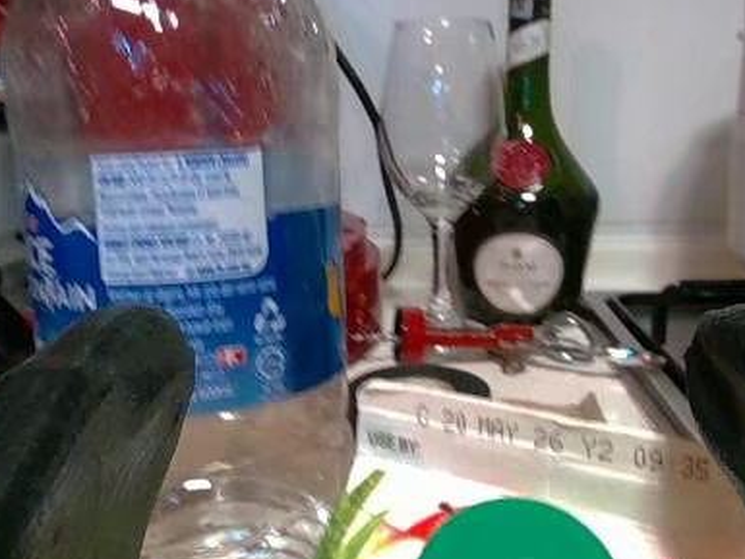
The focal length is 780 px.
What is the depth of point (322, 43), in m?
0.149
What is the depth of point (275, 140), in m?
0.132
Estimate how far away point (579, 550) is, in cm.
10.5
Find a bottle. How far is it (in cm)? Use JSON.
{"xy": [167, 57], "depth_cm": 12.6}
